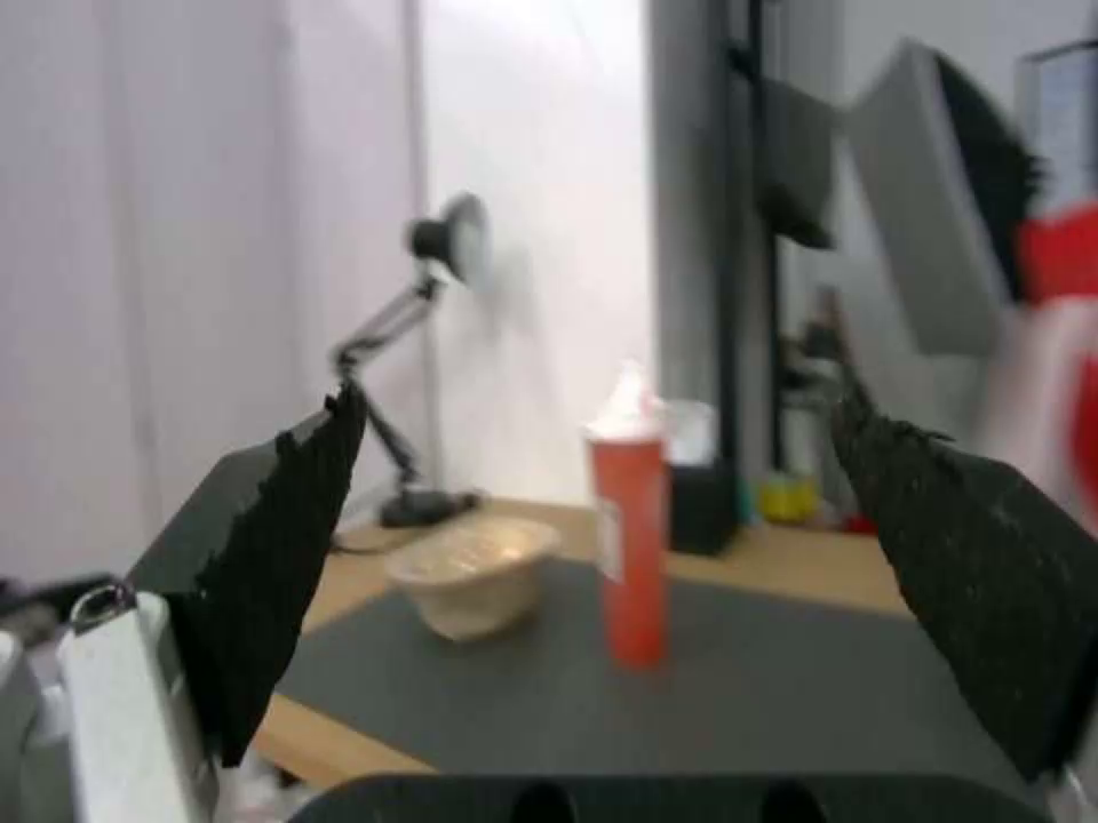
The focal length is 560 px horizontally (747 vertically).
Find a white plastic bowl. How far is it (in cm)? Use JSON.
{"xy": [478, 604], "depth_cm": 59.3}
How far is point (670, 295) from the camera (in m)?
1.051
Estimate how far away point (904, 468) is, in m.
0.101
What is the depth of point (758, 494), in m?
1.156
